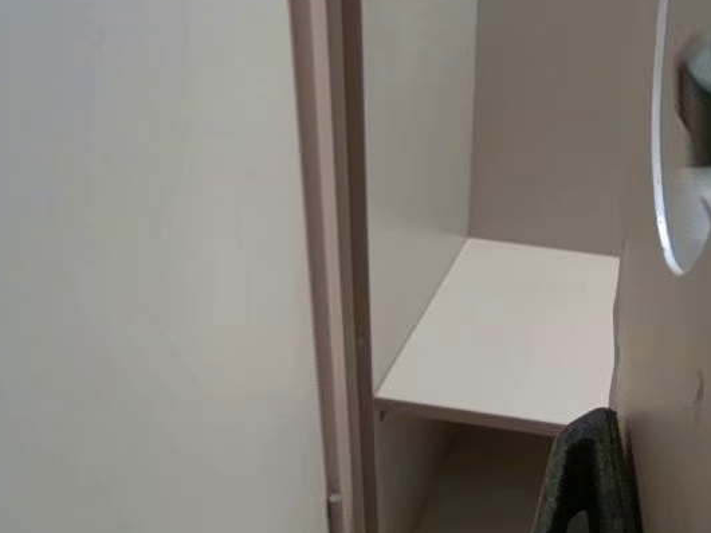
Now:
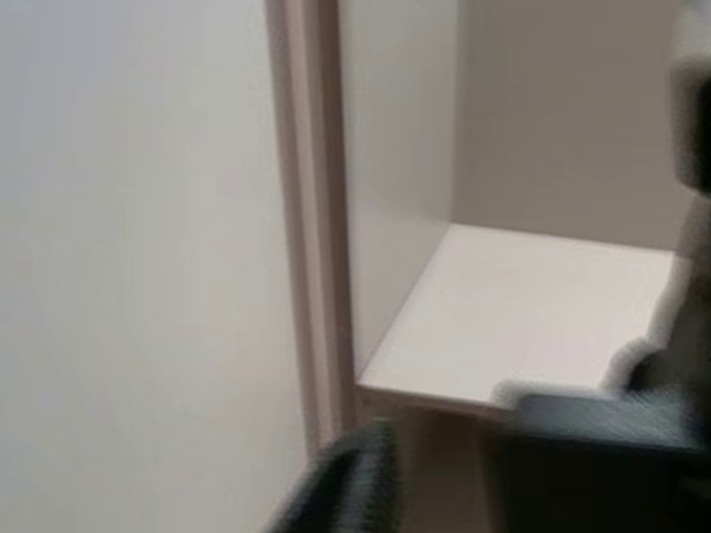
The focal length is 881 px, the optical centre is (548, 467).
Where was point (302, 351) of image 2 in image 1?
[318, 362]
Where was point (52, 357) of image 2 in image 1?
[81, 369]
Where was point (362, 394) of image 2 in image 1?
[380, 405]
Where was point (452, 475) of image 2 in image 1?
[464, 486]
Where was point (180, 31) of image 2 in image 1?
[206, 51]
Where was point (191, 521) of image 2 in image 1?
[210, 530]
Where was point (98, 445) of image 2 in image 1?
[123, 454]
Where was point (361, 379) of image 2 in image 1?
[379, 391]
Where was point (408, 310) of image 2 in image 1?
[422, 323]
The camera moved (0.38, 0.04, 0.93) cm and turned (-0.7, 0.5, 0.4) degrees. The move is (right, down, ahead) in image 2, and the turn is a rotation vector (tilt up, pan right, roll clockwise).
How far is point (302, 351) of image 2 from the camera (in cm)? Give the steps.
Same point in image 1: (318, 362)
Lens distortion: small
Without the rotation = (318, 362) rotated by (0.7, -0.5, -0.4) degrees = (309, 352)
Parallax in x = 309 − 302 = 7 px, too small to triangulate
Depth ≈ 88.9 cm
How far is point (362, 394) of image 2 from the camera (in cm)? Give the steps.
Same point in image 1: (380, 405)
Lens distortion: small
Without the rotation = (380, 405) rotated by (0.7, -0.5, -0.4) degrees = (371, 395)
Parallax in x = 371 − 362 = 9 px, too small to triangulate
Depth ≈ 102.1 cm
